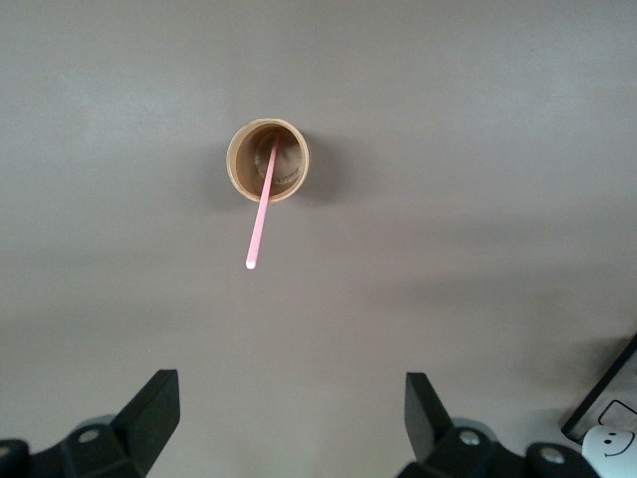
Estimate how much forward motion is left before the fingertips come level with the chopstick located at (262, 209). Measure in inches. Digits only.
8.2
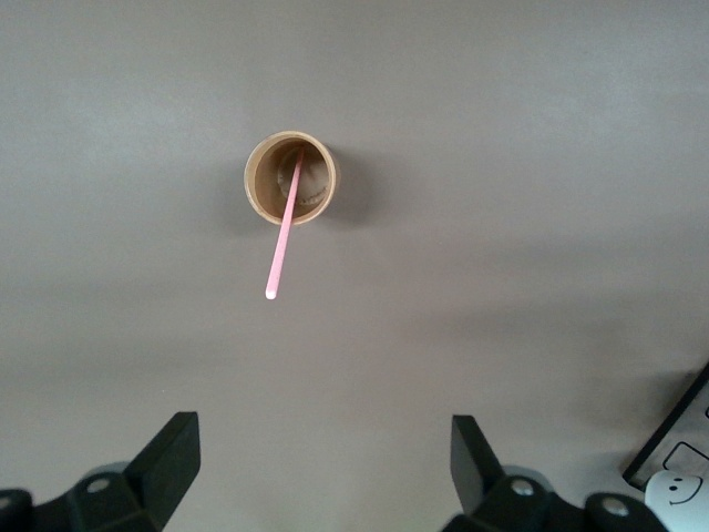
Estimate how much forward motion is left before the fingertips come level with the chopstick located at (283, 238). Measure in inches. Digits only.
7.9
